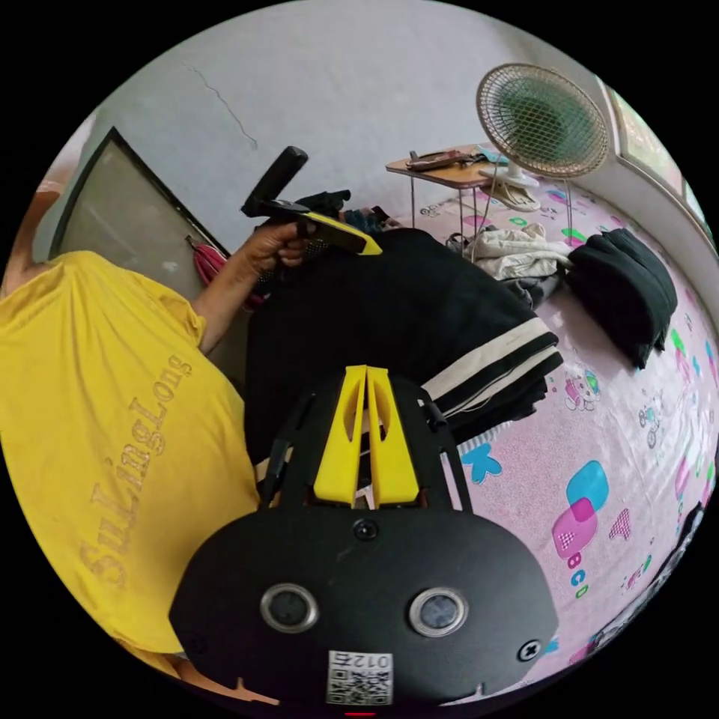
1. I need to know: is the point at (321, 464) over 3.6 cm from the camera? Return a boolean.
True
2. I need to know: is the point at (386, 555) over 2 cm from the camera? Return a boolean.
True
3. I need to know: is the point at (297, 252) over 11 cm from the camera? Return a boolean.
True
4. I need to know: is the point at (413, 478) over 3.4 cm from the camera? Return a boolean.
True
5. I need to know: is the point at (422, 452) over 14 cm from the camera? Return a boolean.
False
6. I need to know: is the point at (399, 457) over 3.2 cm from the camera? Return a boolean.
True
